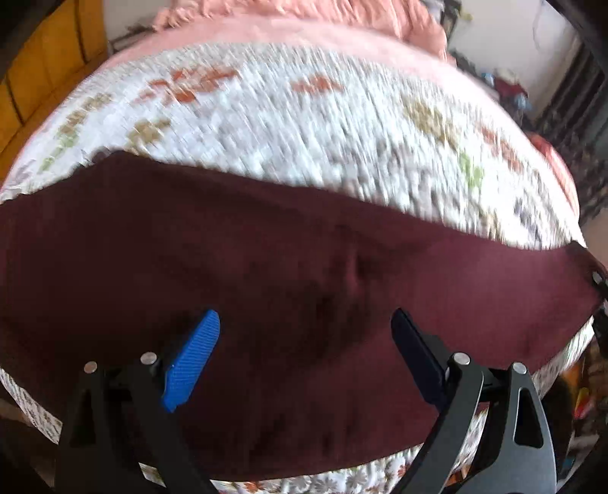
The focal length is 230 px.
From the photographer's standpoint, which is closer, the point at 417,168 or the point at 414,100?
the point at 417,168

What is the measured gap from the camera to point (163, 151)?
17.0 cm

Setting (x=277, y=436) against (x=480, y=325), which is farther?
(x=480, y=325)

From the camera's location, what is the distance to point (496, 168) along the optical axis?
0.875 ft

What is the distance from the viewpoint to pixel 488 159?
0.273m

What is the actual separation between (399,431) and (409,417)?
11 millimetres

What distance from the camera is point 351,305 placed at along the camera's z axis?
0.447ft

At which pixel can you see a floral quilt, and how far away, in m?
(304, 125), 0.209 m

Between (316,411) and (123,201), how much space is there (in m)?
0.191

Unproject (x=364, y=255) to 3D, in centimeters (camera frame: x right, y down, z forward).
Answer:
(3.9, 0.4, 15.3)

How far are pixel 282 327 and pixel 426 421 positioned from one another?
0.113m

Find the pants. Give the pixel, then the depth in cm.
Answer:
(288, 288), 13.4 cm

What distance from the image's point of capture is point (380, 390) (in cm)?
11.4

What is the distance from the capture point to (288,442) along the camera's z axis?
9.3 centimetres

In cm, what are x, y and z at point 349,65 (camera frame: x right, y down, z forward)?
(7.9, -33.7, 32.5)

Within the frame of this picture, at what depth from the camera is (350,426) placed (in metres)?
0.101

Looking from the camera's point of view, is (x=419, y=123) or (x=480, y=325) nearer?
(x=480, y=325)

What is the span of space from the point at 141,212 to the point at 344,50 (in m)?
0.543

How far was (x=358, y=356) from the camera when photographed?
123 mm
